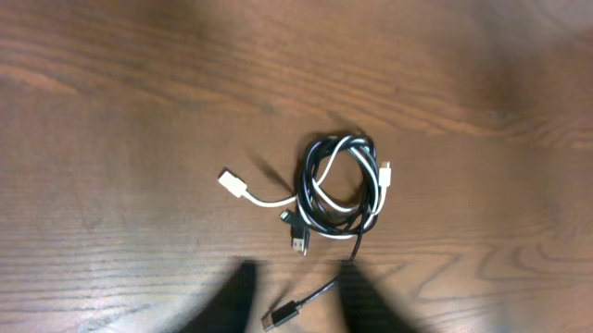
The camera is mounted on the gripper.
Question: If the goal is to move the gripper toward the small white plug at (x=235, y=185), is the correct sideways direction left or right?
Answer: left

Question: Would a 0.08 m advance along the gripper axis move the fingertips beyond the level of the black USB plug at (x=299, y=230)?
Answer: no

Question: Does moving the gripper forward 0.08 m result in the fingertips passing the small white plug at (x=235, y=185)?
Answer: no

